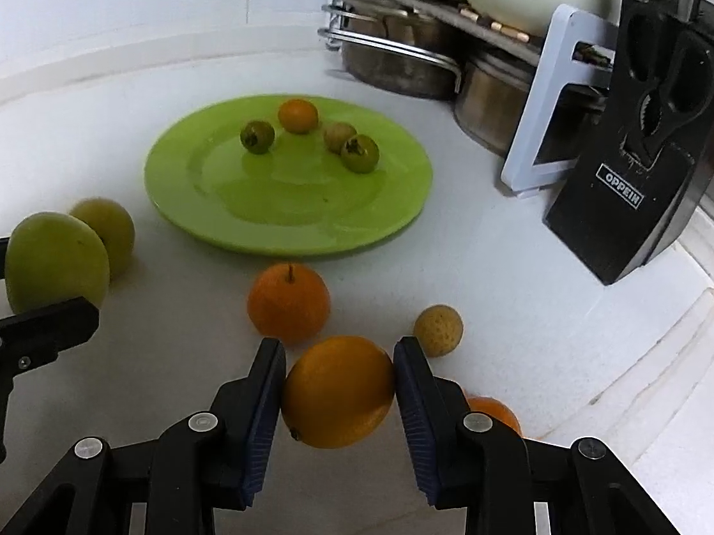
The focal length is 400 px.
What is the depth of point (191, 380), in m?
0.174
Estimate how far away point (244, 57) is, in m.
0.516
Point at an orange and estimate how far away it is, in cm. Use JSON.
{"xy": [338, 392], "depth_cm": 10.2}
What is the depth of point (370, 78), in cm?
46.0
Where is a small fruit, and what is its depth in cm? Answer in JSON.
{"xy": [437, 328], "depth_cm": 18.8}
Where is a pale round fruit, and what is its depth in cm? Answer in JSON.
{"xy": [54, 262], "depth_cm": 11.5}
